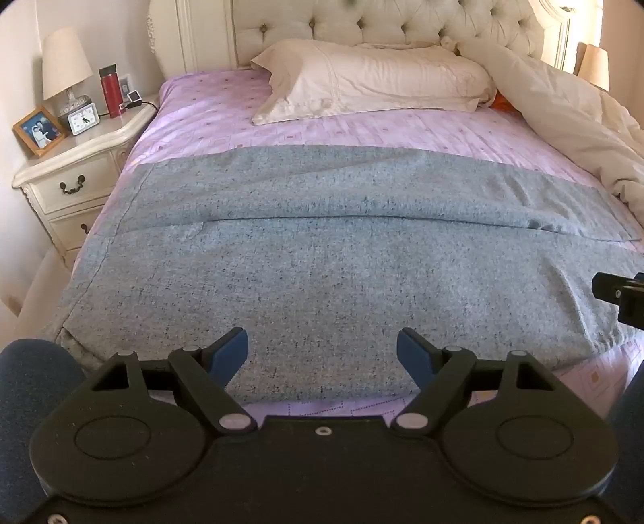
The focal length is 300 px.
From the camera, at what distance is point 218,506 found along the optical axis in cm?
3.6

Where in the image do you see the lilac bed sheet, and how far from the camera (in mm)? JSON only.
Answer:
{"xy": [226, 121], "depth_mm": 522}

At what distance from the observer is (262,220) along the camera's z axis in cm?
28.6

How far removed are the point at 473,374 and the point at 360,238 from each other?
20.0 cm

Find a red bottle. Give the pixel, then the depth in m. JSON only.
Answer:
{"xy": [111, 91], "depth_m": 0.605}

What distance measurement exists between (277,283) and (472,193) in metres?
0.25

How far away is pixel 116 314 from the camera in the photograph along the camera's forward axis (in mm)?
208

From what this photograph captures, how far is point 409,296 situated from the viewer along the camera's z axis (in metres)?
0.23

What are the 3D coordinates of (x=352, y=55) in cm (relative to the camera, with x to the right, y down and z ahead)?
(6.1, -46.5, 55.1)

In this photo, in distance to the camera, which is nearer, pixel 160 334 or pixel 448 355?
pixel 448 355

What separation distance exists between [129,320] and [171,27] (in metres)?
0.94

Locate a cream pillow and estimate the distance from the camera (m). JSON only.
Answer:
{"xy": [370, 81], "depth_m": 0.545}

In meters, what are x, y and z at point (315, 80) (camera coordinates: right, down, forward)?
(-0.019, -0.366, 0.521)

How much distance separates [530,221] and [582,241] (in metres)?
0.09

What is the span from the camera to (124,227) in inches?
11.12

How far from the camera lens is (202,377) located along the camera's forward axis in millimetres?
76

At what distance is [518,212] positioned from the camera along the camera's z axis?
0.926ft

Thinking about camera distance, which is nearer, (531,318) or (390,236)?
(531,318)

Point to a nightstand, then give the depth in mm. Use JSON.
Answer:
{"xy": [81, 161], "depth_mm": 583}

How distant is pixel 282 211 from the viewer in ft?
0.92

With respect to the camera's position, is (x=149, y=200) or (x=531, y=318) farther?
(x=149, y=200)
